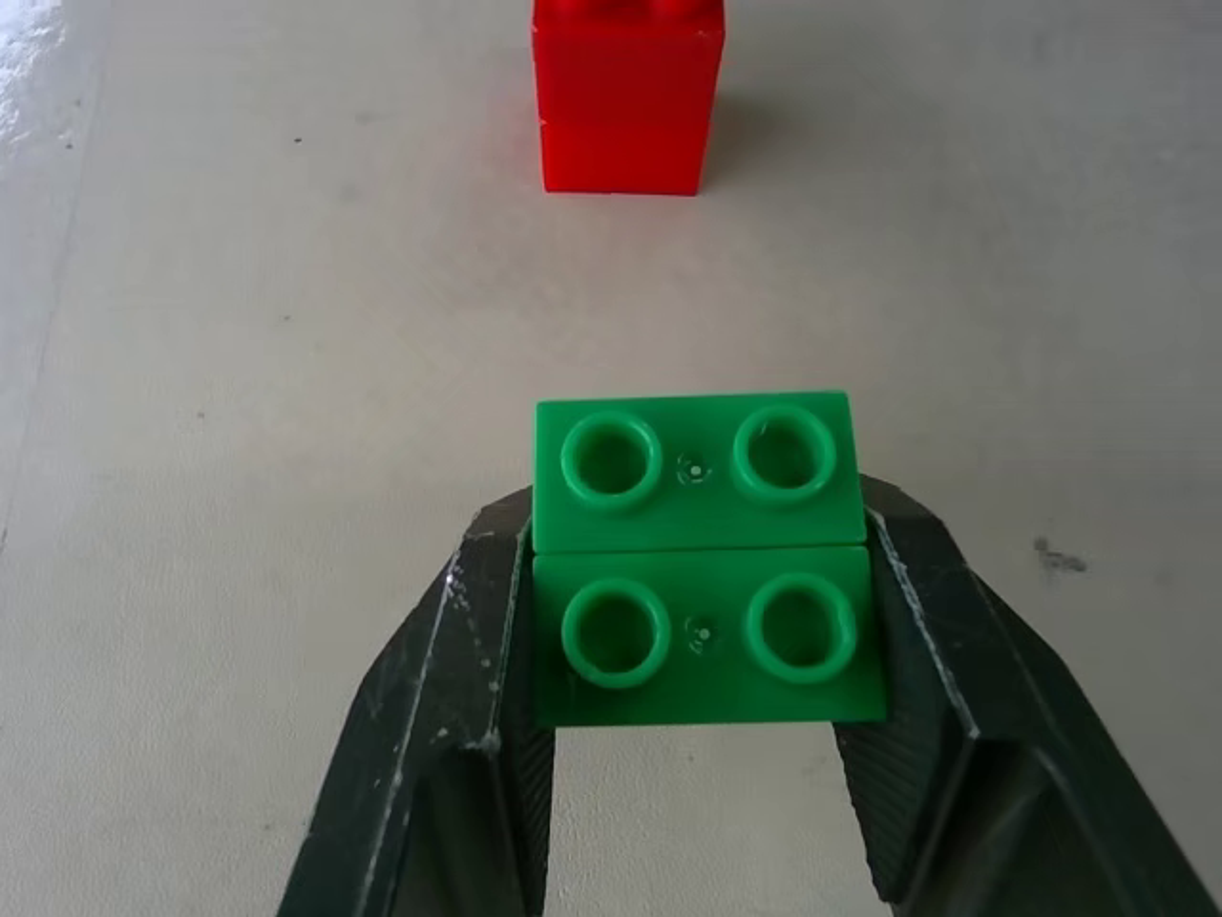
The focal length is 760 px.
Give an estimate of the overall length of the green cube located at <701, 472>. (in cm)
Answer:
3.3 centimetres
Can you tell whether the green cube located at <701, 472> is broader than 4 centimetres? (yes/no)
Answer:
no
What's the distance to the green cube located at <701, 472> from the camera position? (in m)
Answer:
0.078 metres
